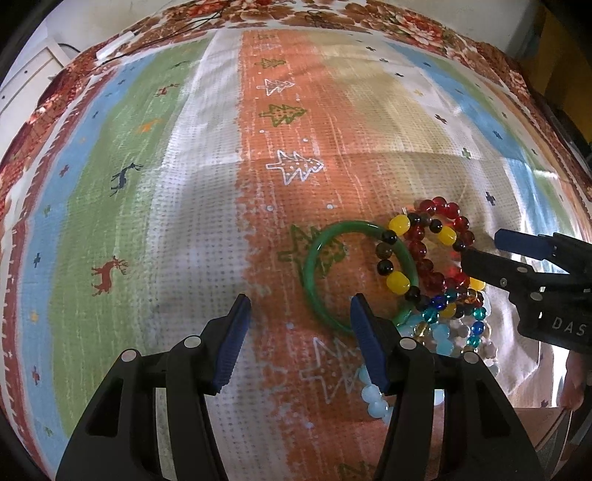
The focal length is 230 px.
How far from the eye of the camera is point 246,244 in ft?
0.434

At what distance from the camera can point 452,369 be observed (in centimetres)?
6.0

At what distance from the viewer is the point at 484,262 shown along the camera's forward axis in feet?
0.341

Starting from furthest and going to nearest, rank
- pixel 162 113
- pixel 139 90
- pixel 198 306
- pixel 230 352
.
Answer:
pixel 139 90
pixel 162 113
pixel 198 306
pixel 230 352

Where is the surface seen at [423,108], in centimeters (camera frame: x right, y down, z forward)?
(15.2, -16.7, 21.3)

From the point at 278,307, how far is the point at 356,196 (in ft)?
0.302

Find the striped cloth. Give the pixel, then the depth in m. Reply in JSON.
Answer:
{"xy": [207, 207], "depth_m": 0.139}

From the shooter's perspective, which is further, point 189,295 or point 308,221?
point 308,221

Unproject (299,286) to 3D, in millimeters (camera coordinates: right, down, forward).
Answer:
(0, 24, 126)

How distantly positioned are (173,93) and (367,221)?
26.5 centimetres

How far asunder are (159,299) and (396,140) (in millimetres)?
225

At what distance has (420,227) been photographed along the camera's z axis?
14.0cm

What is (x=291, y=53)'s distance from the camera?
249 mm

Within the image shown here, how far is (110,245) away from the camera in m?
0.121

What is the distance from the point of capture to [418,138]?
0.608 ft

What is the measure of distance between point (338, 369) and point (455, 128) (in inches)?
11.37

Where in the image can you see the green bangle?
[315, 274]

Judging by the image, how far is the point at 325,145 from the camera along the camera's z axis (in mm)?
172

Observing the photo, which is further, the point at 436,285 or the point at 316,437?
the point at 436,285
